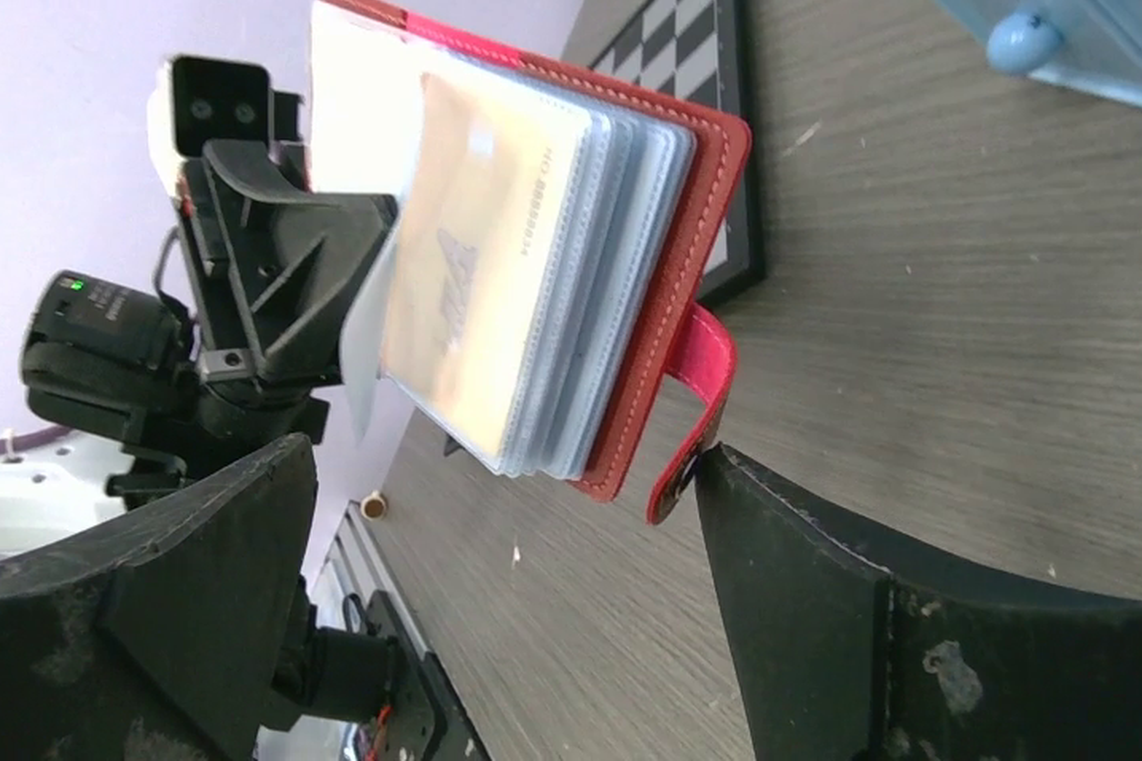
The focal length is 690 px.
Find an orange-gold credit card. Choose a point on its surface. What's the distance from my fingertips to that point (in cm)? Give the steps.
Where the fingertips would meet: at (503, 459), depth ≈ 14.9 cm
Orange-gold credit card: at (502, 140), depth ≈ 15.8 cm
Forward = object depth − fingertip depth = 15.8 − 14.9 = 0.9 cm
Right of the fingertips ≈ -0.1 cm
Down from the fingertips ≈ -7.2 cm
Distance = √(forward² + right² + down²) = √(0.9² + (-0.1)² + (-7.2)²) = 7.3 cm
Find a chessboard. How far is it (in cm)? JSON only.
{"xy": [676, 53], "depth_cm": 45.6}
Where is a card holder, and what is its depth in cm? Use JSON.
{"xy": [680, 346], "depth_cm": 15.9}
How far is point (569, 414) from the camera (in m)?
0.169
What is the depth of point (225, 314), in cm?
25.7
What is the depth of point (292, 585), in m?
0.136
